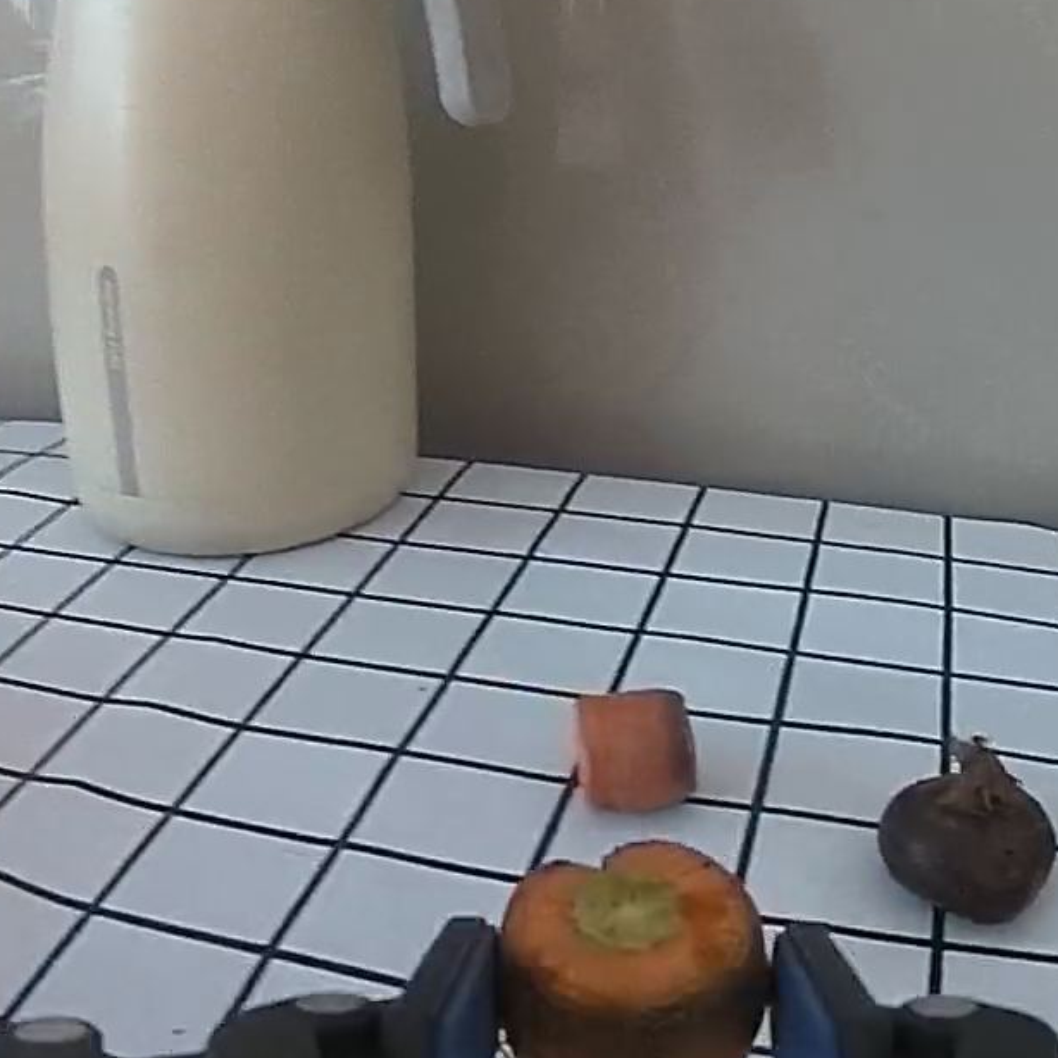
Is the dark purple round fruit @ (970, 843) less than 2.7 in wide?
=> Yes.
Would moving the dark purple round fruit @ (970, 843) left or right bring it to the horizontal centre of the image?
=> Left.
